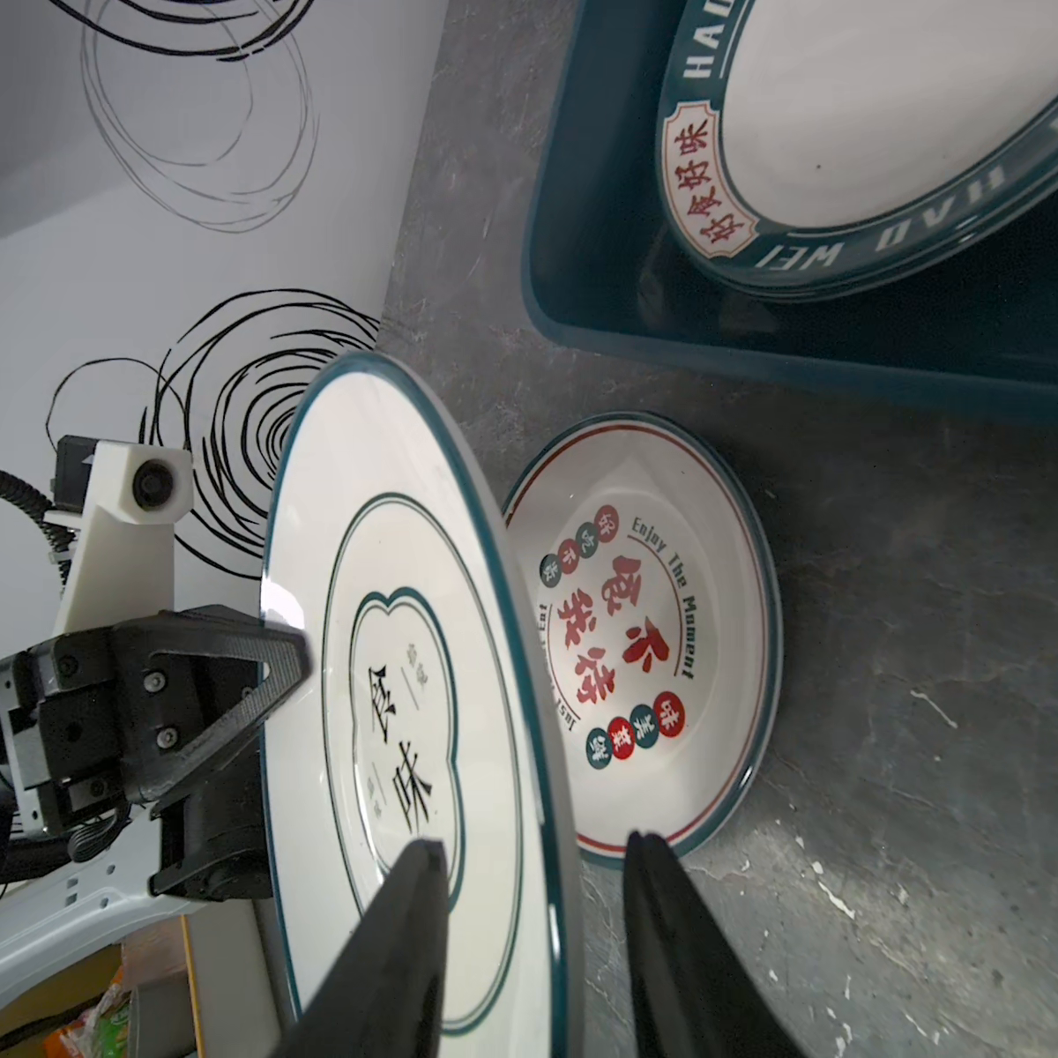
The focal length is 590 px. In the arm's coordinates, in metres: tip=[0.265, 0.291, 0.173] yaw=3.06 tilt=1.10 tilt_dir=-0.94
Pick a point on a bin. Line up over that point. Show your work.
Bin: pixel (987, 384)
Where the gripper would land: (919, 777)
Error right in the picture ~ 0.054 m
Error up in the picture ~ 0.084 m
Picture right, in the arm's axes = (cos(yaw), sin(yaw)) = (cos(3.06), sin(3.06)) = (-0.997, 0.082)
Picture up, in the arm's axes = (-sin(yaw), cos(yaw)) = (-0.082, -0.997)
Move = error right * picture right + error up * picture up = 0.054 * (-0.997, 0.082) + 0.084 * (-0.082, -0.997) = (-0.061, -0.079) m
Goal = tip + move = (0.265, 0.291) + (-0.061, -0.079) = (0.204, 0.212) m
Length of the move = sqrt((-0.061)**2 + (-0.079)**2) = 0.100 m
Lined up before moving (within 0.02 m)? 0.100 >= 0.02, so no
